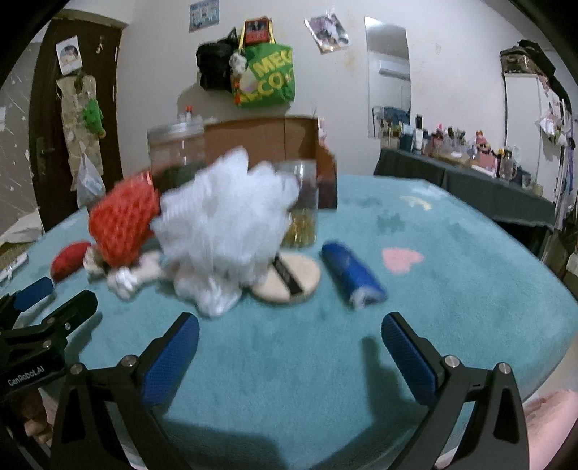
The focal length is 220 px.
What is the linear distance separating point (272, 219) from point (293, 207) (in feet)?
0.214

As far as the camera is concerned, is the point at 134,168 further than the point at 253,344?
Yes

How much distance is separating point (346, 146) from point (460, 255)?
1.210 meters

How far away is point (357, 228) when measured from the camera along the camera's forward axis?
249mm

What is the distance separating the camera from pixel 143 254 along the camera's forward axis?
7.18 inches

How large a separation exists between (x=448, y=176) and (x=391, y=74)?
0.879m

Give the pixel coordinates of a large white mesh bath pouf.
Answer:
[224, 224]

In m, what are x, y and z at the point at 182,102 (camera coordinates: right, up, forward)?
(-0.682, 0.941, 1.046)

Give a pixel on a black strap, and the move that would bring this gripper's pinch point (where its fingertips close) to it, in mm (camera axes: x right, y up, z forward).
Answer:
[289, 278], offset (-1, 17, 25)

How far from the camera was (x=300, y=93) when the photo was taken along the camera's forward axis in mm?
1049

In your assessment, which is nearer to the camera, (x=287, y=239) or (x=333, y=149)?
(x=287, y=239)

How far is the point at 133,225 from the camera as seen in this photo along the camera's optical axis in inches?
5.97

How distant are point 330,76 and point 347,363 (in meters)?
1.407

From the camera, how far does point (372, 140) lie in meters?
1.179

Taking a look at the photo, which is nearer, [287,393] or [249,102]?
[287,393]

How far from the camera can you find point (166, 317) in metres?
0.133

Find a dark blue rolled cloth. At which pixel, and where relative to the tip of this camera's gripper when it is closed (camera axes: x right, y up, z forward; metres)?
(352, 273), offset (0.043, 0.021, 0.021)

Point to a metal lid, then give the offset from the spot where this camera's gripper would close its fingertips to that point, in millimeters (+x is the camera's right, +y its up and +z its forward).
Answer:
(176, 130), offset (-96, 137, 18)

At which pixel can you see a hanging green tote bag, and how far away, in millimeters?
(269, 78), 878 millimeters

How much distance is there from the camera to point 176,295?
15.3 cm

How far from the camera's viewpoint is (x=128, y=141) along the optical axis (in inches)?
45.17

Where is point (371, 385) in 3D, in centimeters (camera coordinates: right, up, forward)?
(4.2, -6.9, 9.2)
